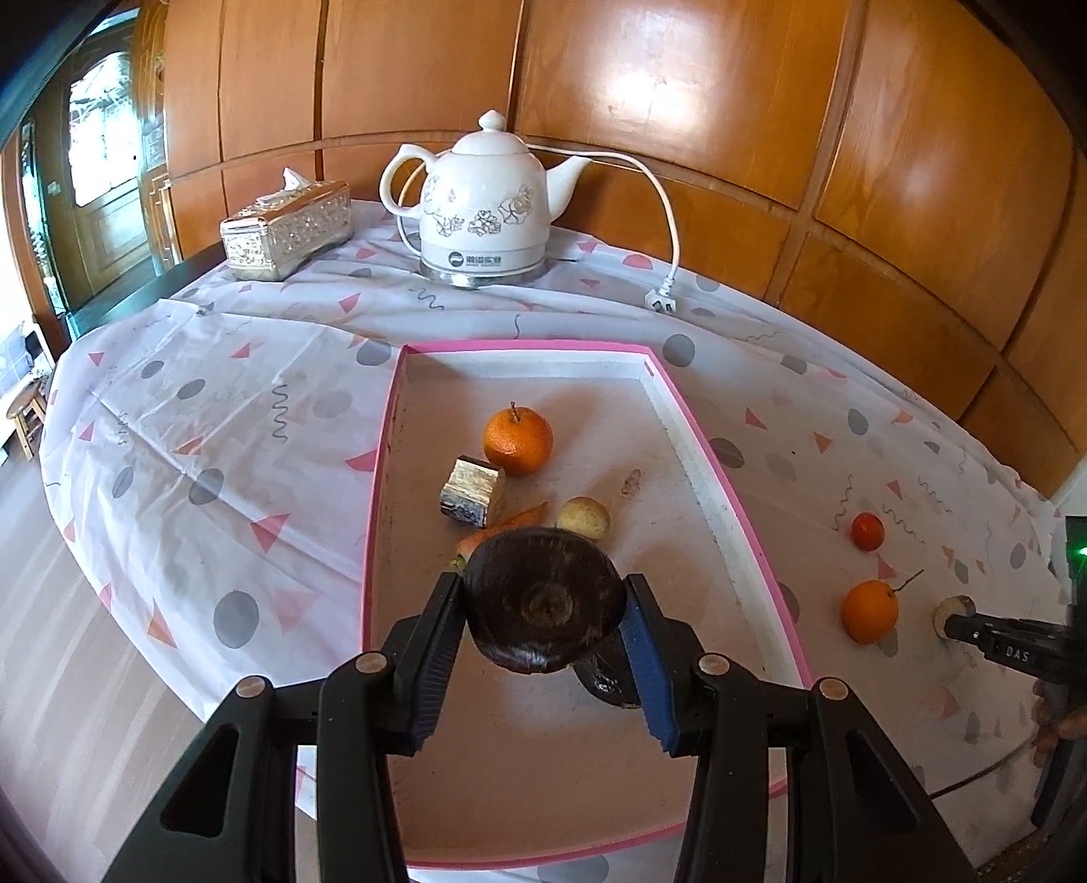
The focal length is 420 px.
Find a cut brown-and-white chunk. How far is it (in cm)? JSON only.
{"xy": [473, 491], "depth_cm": 19.8}
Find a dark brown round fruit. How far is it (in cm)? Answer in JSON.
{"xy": [544, 612], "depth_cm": 10.3}
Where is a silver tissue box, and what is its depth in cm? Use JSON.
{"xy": [286, 228], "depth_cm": 38.8}
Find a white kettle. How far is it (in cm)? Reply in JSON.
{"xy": [486, 204], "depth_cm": 35.1}
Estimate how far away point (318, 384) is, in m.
0.288
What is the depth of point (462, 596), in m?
0.108
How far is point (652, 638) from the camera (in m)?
0.084
